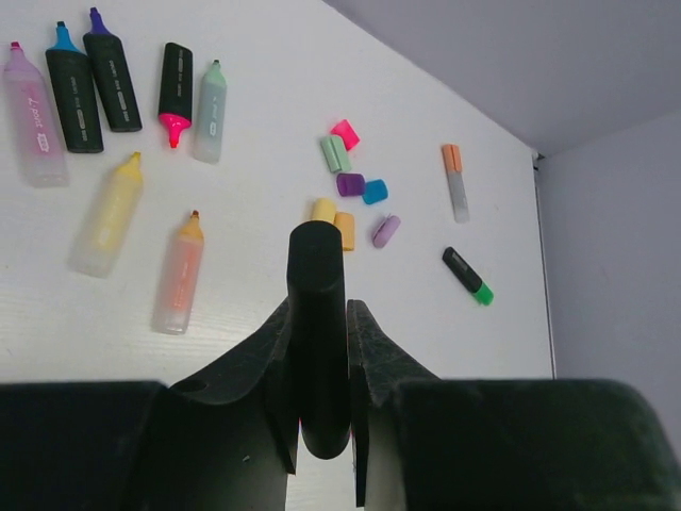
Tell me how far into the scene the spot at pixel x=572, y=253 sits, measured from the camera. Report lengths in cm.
78.4 centimeters
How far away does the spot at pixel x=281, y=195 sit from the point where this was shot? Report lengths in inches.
16.5 inches
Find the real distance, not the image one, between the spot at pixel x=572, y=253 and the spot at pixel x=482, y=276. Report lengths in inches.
11.1 inches
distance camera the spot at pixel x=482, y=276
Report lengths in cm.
62.2 centimeters
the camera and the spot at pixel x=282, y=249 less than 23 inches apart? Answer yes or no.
yes
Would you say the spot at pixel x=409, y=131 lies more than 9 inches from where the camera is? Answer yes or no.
yes
